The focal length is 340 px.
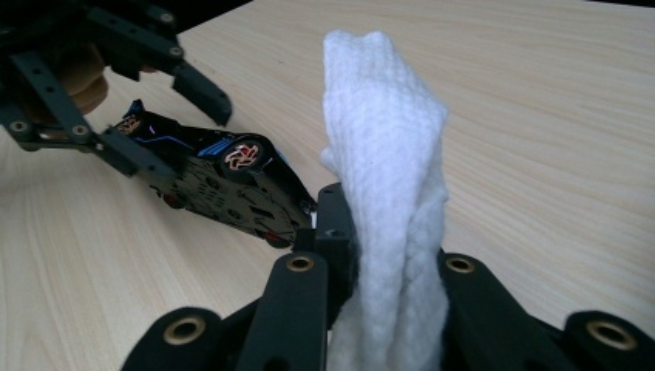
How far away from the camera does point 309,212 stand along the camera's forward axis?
0.528ft

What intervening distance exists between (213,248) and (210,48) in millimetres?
311

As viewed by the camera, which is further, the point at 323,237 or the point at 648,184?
the point at 648,184

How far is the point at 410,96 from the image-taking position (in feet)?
0.298

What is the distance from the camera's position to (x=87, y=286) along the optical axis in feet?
0.652

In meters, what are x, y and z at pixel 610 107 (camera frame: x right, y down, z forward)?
(0.185, -0.051, 0.216)

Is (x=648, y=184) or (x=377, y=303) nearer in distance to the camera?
(x=377, y=303)

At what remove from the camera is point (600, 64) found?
0.816ft

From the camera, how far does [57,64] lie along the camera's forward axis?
18.1 cm

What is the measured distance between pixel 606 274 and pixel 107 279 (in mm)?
262

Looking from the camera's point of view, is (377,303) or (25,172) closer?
(377,303)

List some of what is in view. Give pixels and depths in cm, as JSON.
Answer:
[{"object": "folded white wipe", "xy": [386, 132], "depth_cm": 8.6}, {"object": "car", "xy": [224, 178], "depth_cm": 15.9}]

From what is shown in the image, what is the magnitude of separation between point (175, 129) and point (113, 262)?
0.101 meters

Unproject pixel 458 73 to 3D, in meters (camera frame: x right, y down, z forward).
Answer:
(0.109, -0.093, 0.276)

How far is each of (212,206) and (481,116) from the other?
18.9 centimetres

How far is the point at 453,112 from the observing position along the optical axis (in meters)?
0.243

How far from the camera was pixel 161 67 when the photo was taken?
19.5 cm

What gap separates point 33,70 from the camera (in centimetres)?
15.3
